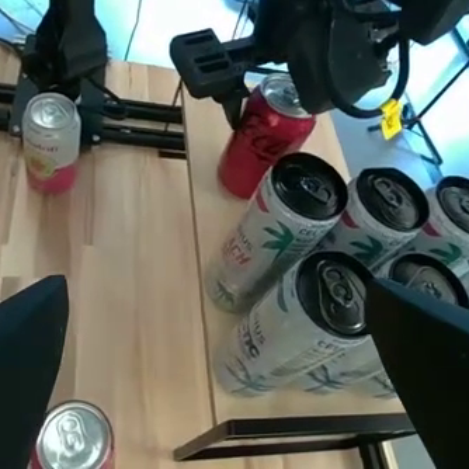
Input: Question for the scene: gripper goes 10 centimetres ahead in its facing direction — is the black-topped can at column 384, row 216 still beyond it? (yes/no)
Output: yes
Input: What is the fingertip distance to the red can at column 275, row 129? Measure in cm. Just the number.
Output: 29.6
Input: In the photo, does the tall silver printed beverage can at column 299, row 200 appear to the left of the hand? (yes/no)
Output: no
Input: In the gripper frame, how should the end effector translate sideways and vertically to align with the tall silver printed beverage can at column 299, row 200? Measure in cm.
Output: 6.2 to the right, 3.8 down
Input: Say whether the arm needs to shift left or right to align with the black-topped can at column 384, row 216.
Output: right
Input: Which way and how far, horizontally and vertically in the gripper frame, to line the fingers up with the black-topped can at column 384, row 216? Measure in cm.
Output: 12.0 to the right, 5.0 down
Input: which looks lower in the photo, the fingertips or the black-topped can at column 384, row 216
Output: the fingertips
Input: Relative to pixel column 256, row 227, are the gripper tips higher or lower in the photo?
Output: lower
